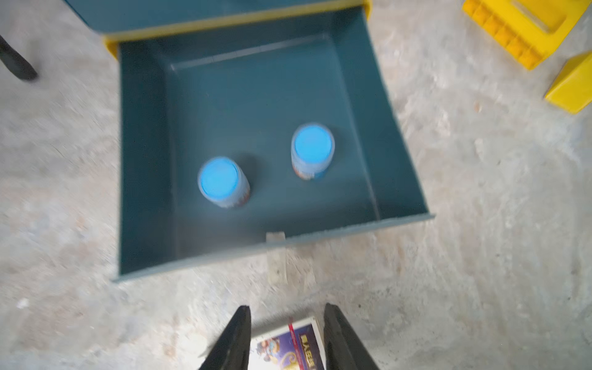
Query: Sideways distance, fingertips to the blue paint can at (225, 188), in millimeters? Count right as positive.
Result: -48
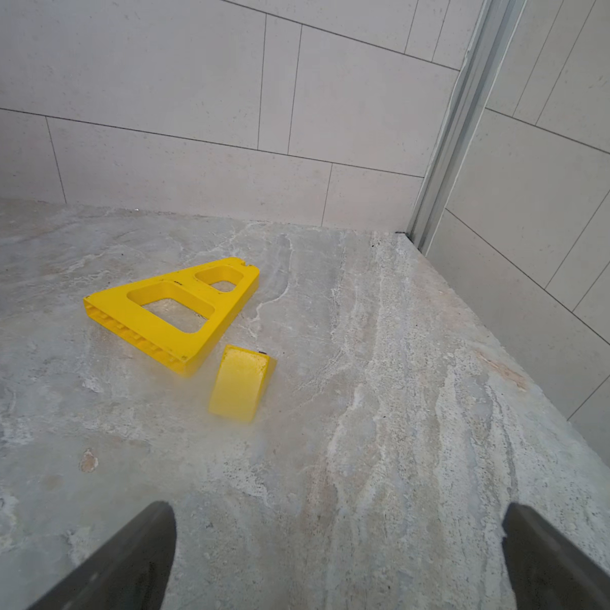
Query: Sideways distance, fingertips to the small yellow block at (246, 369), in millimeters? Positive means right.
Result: -61
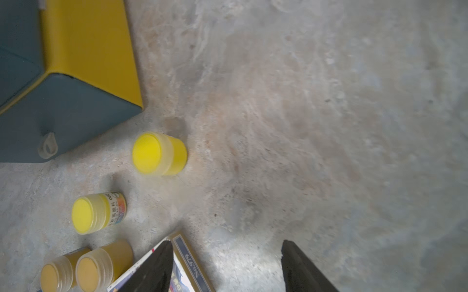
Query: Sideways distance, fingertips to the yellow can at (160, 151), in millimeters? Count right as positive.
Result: -53
